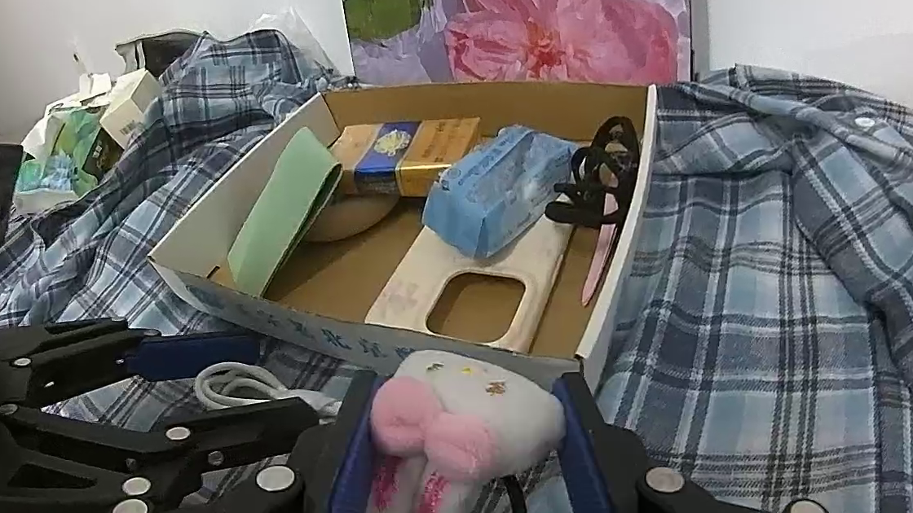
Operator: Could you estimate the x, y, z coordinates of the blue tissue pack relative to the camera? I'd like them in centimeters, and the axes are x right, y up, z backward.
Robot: (1.4, 2.6, -20.4)
